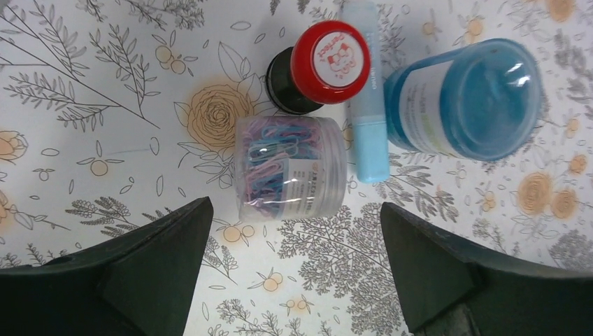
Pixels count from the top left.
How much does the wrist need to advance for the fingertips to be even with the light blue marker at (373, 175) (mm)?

Looks like 47 mm.

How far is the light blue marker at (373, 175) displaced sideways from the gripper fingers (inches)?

2.1 in right to line up with the light blue marker at (373, 175).

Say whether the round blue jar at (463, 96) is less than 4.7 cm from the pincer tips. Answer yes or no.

no

